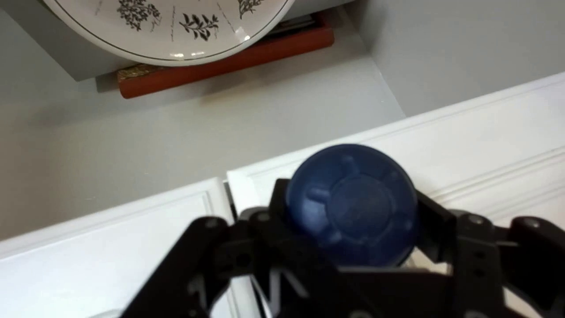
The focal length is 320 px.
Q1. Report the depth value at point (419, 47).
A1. 54.8 cm

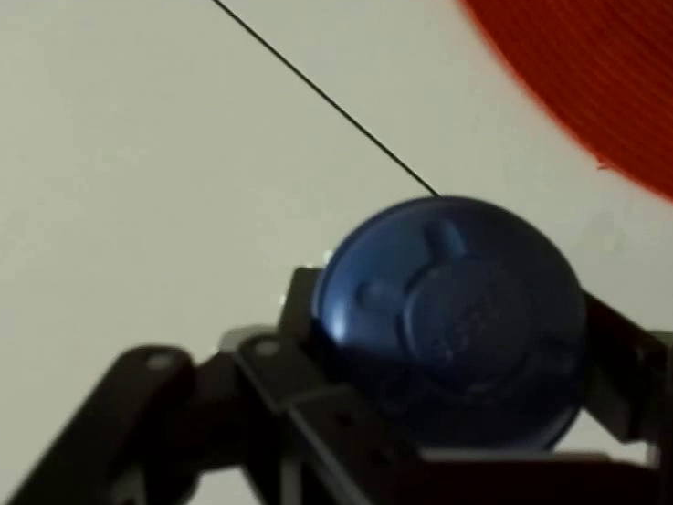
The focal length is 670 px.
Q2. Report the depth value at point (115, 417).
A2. 10.0 cm

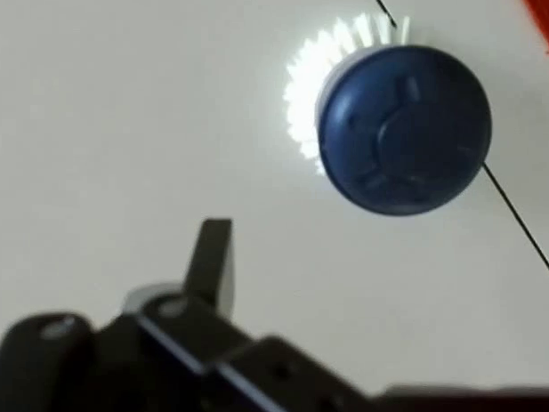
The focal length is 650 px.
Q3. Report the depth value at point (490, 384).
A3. 32.0 cm

